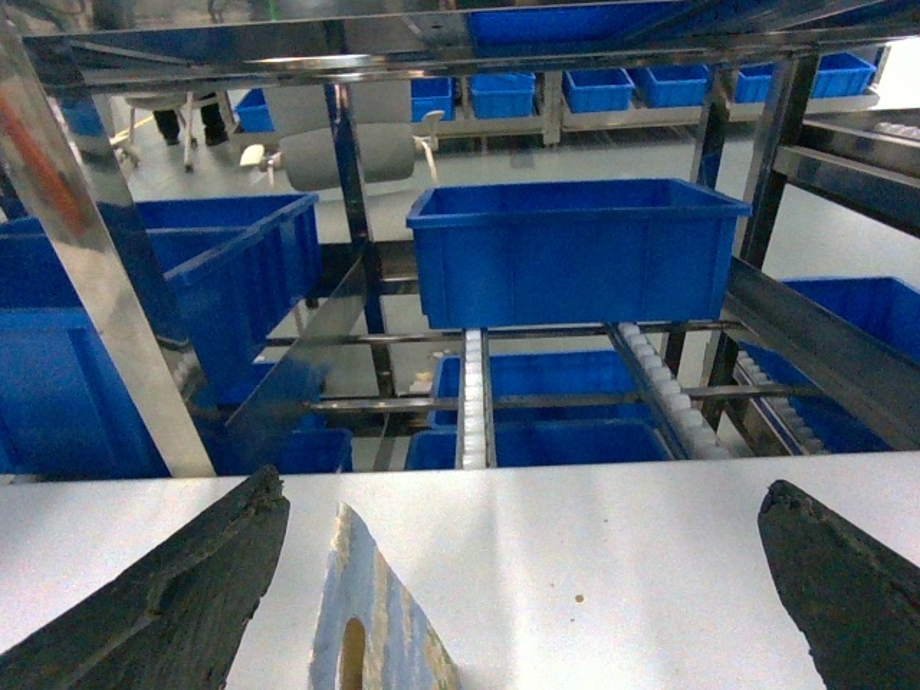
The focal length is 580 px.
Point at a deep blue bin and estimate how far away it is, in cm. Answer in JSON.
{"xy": [503, 269], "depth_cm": 81.0}
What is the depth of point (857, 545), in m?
0.081
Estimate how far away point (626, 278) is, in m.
0.817
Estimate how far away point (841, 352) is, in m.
0.684
